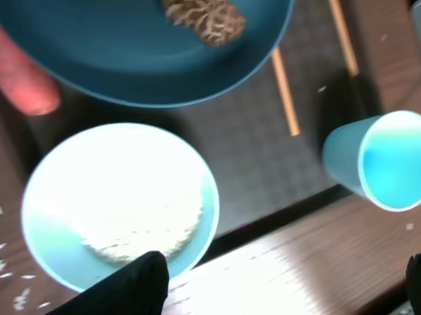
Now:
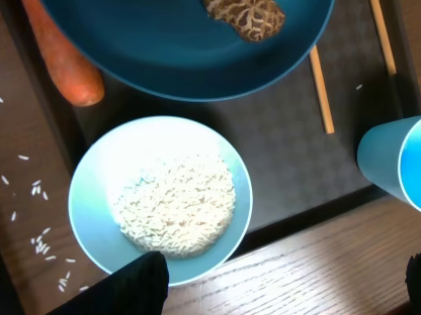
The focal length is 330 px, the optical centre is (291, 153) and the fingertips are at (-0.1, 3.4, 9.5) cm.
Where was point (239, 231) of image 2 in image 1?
[206, 237]
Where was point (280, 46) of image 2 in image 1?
[242, 50]
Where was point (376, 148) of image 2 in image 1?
[339, 149]
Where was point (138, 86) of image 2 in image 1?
[94, 93]
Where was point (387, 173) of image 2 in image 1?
[349, 172]
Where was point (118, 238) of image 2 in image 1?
[79, 251]
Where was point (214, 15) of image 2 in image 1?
[173, 20]
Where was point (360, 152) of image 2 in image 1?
[325, 153]
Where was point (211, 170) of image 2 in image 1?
[175, 176]
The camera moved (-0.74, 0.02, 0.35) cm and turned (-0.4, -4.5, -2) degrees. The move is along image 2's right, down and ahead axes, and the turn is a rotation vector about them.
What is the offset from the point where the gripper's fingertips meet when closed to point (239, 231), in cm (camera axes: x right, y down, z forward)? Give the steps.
In image 1: (206, 237)
Lens distortion: small
With the camera's turn undone = (206, 237) rotated by (0.4, 4.5, 2) degrees = (230, 231)
Disparity in x = 230 - 239 = -9 px, too small to triangulate
Estimated depth ≈ 24.1 cm
Right of the camera = (x - centre x) * depth / focal length = (239 - 291) * 24.1 / 330 = -3.8 cm
Down from the camera = (y - centre y) * depth / focal length = (231 - 153) * 24.1 / 330 = 5.7 cm
Offset = (right, down, depth) - fingertips = (-3.8, 5.7, 24.1) - (-0.1, 3.4, 9.5) = (-3.7, 2.3, 14.6) cm
Is that point where the fingertips would close? no
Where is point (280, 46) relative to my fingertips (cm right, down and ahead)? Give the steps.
In image 1: (242, 50)
Lens distortion: small
With the camera's turn undone = (242, 50) rotated by (0.4, 4.5, 2) degrees = (272, 47)
Disparity in x = 272 - 280 = -8 px, too small to triangulate
Estimated depth ≈ 26.0 cm
Right of the camera = (x - centre x) * depth / focal length = (280 - 291) * 26.0 / 330 = -0.9 cm
Down from the camera = (y - centre y) * depth / focal length = (46 - 153) * 26.0 / 330 = -8.4 cm
Offset = (right, down, depth) - fingertips = (-0.9, -8.4, 26.0) - (-0.1, 3.4, 9.5) = (-0.8, -11.8, 16.5) cm
Is that point where the fingertips would close? no
